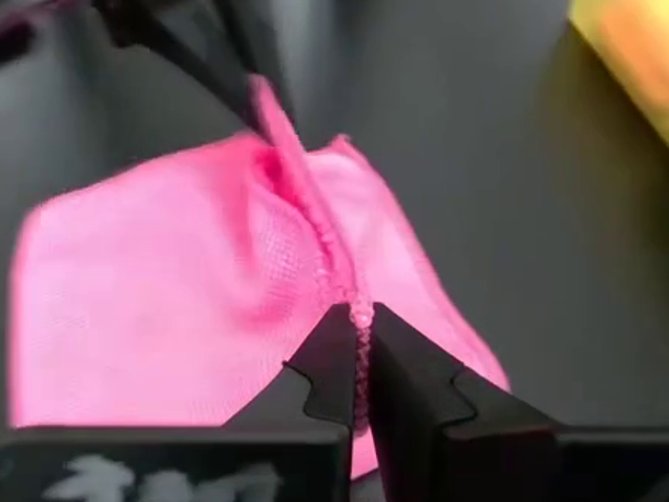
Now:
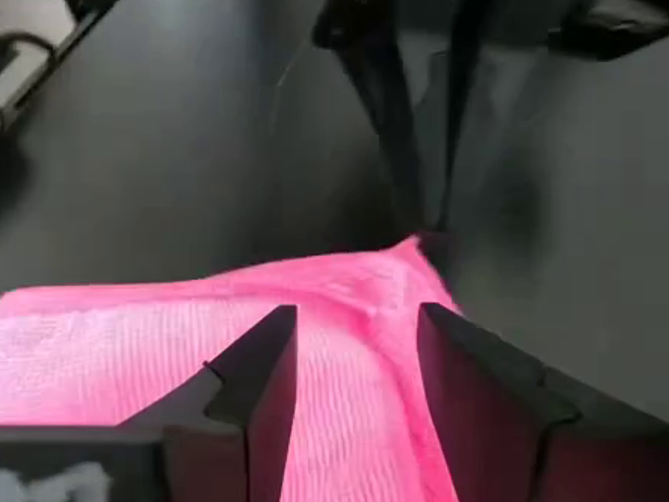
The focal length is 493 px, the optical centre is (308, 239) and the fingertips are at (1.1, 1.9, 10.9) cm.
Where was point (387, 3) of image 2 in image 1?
out of view
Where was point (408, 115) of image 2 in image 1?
[205, 67]
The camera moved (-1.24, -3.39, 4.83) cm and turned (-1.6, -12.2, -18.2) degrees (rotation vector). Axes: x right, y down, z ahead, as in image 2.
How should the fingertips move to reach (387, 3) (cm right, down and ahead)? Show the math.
Match in image 1: out of view, so can't triangulate
Estimated depth ≈ 13.6 cm
Right of the camera = (x - centre x) · depth / focal length = (387 - 308) · 13.6 / 493 = 2.2 cm
Down from the camera = (y - centre y) · depth / focal length = (3 - 239) · 13.6 / 493 = -6.5 cm
From the fingertips = (right, down, depth) - fingertips = (2.2, -6.5, 13.6) - (1.1, 1.9, 10.9) = (1.1, -8.4, 2.7) cm
Is that point where the fingertips would close? no
